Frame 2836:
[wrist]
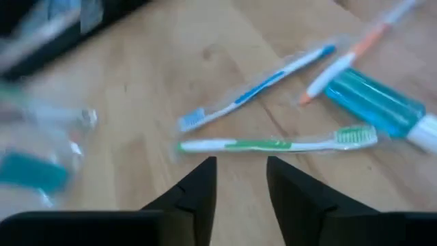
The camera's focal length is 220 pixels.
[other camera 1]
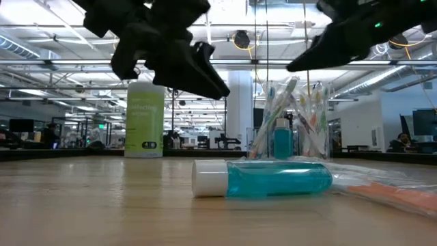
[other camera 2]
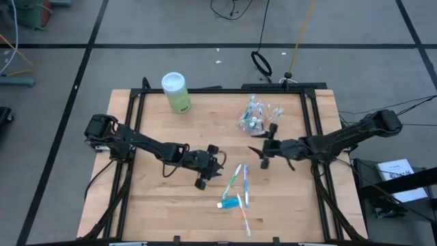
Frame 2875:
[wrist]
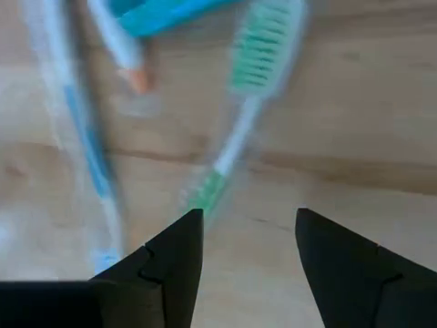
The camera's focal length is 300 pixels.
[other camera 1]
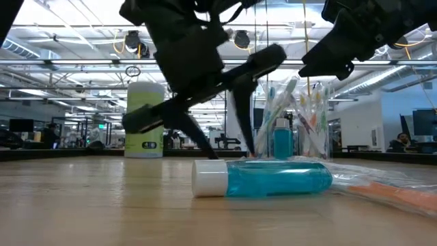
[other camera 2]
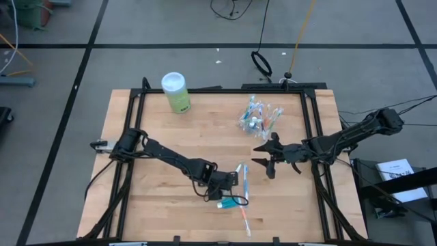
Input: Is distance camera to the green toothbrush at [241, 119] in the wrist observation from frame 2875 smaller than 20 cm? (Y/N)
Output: Y
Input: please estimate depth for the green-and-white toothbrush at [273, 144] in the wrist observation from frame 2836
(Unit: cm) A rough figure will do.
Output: 20 cm
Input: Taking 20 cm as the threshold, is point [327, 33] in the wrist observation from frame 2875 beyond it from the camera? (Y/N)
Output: N
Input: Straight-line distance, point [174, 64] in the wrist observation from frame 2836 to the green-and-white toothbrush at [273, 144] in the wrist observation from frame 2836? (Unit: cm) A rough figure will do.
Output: 19 cm
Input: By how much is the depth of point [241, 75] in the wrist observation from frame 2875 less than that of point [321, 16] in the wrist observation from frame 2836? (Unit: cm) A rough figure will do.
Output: 15 cm
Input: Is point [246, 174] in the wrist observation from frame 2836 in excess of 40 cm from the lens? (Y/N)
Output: N
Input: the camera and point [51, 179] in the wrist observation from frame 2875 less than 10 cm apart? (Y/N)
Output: N
